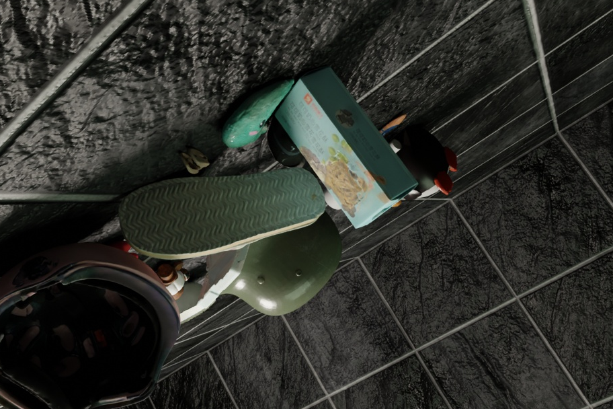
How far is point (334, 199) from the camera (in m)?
1.153
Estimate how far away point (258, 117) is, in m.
0.674
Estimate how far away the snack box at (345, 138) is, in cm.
69.9
